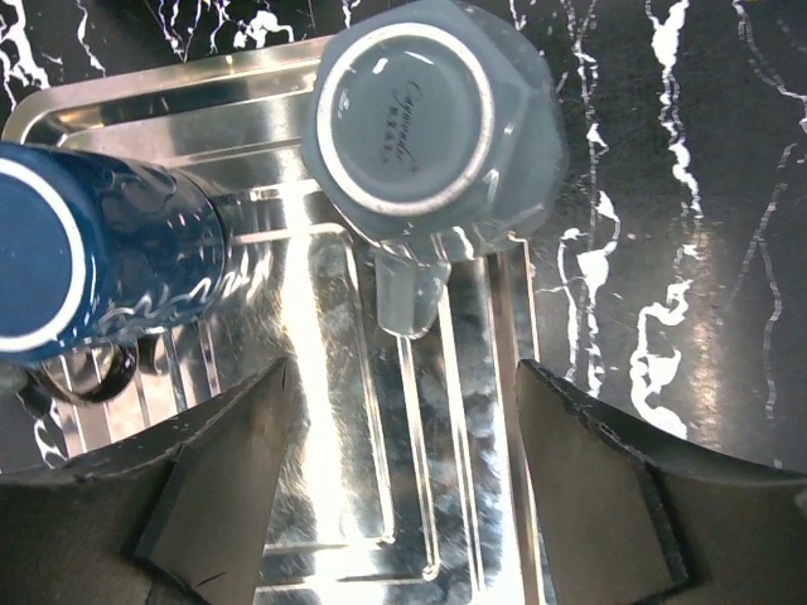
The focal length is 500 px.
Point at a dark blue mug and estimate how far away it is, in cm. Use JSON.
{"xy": [114, 246], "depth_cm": 18.1}
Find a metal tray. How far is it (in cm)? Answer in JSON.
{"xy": [405, 503], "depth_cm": 26.7}
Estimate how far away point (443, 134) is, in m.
0.124
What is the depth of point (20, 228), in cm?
17.7
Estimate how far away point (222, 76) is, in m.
0.241
